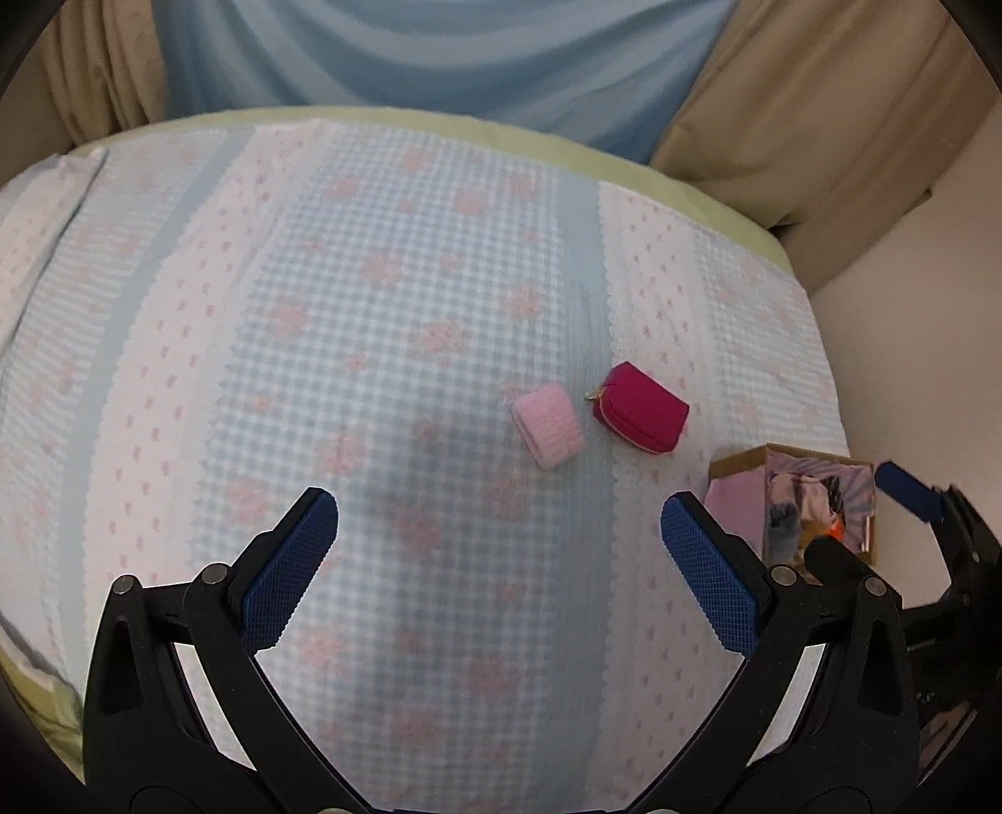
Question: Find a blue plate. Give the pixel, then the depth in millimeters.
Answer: I can't tell, because I don't see any blue plate.

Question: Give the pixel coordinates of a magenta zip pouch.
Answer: (642, 415)

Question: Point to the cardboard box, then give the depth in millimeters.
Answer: (808, 501), 386 mm

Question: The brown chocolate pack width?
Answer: The camera can't see the brown chocolate pack from here.

